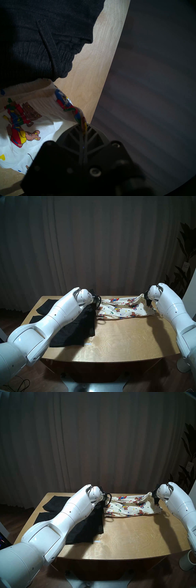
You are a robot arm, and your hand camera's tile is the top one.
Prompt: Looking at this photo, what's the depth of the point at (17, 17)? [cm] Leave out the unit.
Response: 5.9

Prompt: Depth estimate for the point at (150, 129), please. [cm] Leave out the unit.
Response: 78.4

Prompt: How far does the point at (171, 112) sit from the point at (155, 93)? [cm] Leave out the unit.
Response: 18.0

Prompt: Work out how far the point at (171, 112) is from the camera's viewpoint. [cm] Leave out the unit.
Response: 66.1

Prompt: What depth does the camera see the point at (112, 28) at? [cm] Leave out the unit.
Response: 20.0

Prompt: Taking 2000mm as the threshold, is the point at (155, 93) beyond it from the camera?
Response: No

